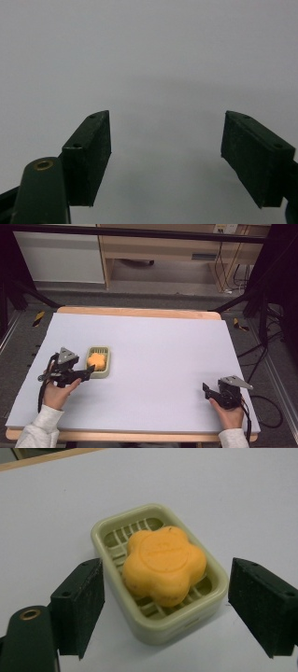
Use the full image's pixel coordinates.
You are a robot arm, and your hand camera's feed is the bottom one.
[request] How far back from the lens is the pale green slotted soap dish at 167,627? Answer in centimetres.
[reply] 13.9 cm.
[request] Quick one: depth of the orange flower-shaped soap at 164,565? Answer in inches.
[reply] 5.6 in.
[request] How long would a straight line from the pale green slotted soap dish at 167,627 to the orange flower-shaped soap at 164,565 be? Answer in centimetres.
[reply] 4.3 cm.
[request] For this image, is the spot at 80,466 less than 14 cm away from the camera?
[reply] No.
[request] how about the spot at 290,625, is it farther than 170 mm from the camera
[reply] No.
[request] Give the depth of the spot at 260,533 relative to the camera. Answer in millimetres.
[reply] 234 mm.
